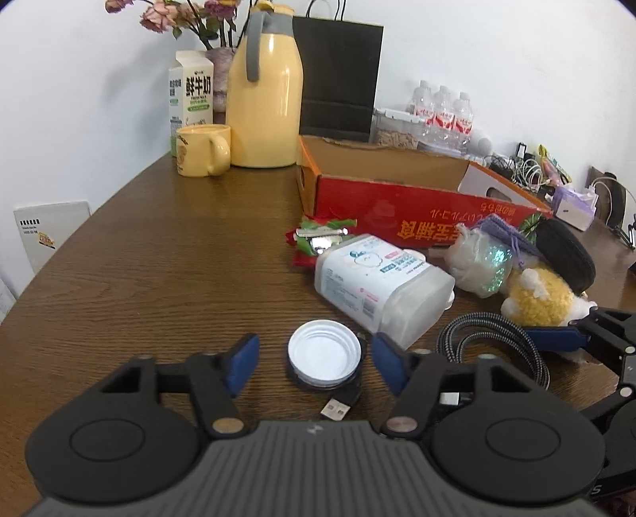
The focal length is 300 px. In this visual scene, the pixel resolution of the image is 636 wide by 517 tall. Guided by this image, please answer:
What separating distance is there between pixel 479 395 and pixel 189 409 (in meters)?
0.137

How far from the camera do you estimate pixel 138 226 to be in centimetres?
29.7

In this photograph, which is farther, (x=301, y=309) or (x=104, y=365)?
(x=301, y=309)

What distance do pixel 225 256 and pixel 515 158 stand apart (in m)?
0.949

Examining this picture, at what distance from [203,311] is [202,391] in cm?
13.9

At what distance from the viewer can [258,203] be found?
14.53 inches

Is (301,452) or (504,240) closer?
(301,452)

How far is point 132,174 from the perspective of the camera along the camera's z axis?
2.288ft

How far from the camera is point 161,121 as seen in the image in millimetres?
634

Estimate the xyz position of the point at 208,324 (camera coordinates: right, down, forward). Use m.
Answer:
(-0.074, 0.040, 0.192)

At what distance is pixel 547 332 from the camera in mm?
161

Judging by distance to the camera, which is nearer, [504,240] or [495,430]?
[495,430]

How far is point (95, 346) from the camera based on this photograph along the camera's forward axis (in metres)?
0.157

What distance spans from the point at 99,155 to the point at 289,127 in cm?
60.7

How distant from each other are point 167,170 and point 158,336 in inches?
16.01

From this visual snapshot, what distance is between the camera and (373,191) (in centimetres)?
25.5

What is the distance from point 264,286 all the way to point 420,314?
122 mm

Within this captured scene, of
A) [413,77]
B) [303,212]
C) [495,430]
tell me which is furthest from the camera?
[413,77]

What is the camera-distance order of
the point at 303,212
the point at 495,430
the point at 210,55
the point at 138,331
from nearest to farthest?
1. the point at 495,430
2. the point at 138,331
3. the point at 303,212
4. the point at 210,55

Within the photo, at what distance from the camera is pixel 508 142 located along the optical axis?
75.2cm

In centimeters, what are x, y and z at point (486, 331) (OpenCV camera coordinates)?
(13.0, 5.0, 19.6)

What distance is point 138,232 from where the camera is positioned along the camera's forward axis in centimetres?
28.6

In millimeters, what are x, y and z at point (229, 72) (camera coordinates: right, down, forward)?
(-151, -338, 425)
